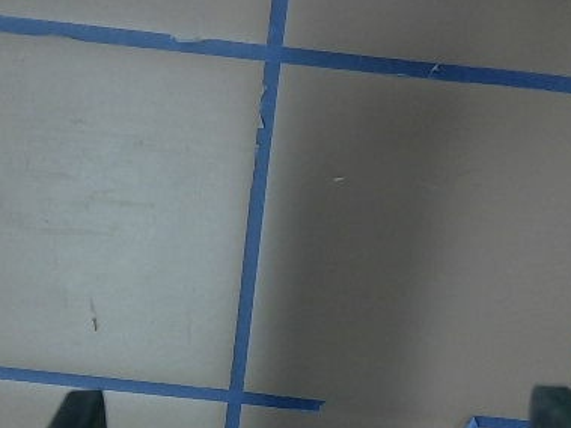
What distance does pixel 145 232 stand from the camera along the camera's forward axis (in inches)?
18.14

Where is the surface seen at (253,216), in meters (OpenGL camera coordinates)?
(-0.021, -0.002, -0.458)

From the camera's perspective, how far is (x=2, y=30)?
429mm

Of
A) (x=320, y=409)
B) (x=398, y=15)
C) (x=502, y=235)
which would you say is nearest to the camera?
(x=398, y=15)

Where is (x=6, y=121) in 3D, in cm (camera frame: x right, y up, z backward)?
(-17.6, 5.9, -44.2)

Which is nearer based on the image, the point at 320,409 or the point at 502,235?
the point at 502,235

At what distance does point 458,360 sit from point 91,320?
0.832ft

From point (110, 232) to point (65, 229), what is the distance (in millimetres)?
30

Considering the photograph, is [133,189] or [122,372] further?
[122,372]

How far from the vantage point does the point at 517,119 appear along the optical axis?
1.456 feet

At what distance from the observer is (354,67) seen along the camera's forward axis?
1.428 ft

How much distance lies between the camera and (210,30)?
42.9 centimetres

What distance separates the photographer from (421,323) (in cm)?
47.9

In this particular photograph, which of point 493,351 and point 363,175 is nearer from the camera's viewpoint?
point 363,175

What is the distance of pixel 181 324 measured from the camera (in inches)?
18.82

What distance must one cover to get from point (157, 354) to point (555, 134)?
0.298 metres

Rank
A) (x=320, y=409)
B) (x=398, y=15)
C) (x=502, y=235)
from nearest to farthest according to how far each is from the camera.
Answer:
(x=398, y=15), (x=502, y=235), (x=320, y=409)

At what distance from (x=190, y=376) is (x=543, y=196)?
0.264 meters

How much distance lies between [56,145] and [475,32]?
0.880 ft

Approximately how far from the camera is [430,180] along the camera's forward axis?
0.453 m

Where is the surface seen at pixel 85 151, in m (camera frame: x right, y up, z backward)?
(-0.128, 0.040, -0.447)

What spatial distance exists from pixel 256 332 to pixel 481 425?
0.570 feet

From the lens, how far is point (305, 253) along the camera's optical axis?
466 mm
